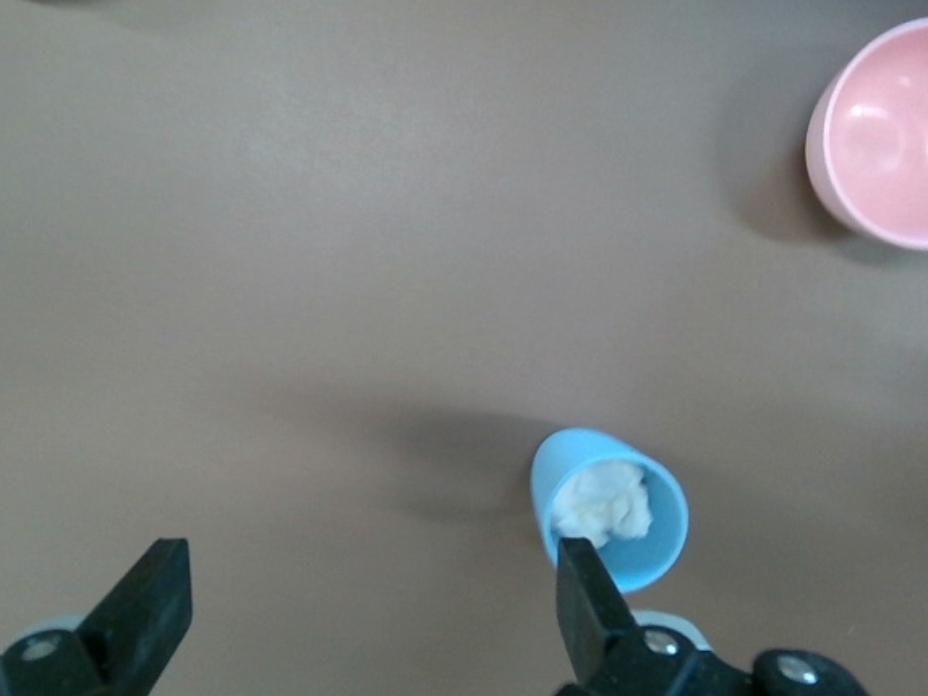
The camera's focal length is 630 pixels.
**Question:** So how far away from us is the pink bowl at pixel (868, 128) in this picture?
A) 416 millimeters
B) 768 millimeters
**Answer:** A

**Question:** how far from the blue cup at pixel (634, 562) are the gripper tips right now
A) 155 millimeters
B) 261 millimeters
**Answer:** B

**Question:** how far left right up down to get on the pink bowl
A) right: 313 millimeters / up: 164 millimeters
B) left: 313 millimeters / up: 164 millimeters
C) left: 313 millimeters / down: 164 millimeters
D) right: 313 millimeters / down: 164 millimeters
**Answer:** A

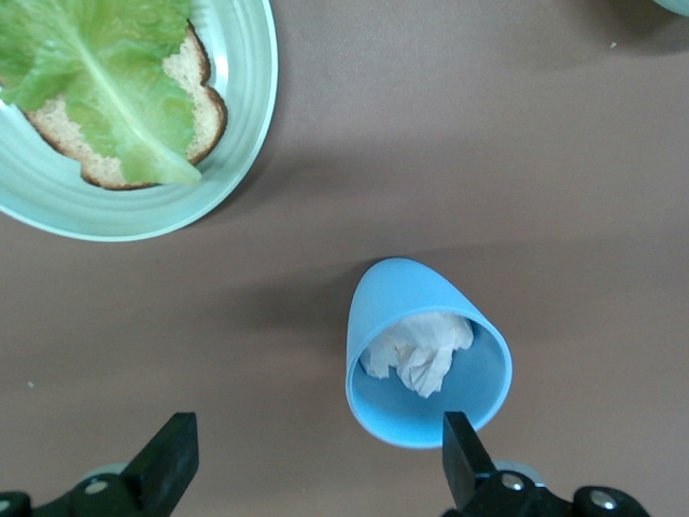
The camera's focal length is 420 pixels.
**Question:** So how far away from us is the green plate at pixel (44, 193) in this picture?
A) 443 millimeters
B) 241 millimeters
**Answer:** B

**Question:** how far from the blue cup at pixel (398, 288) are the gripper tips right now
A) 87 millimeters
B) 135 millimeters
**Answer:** A

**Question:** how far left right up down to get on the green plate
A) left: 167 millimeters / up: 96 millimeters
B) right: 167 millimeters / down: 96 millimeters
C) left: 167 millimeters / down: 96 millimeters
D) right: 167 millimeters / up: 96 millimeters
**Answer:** A

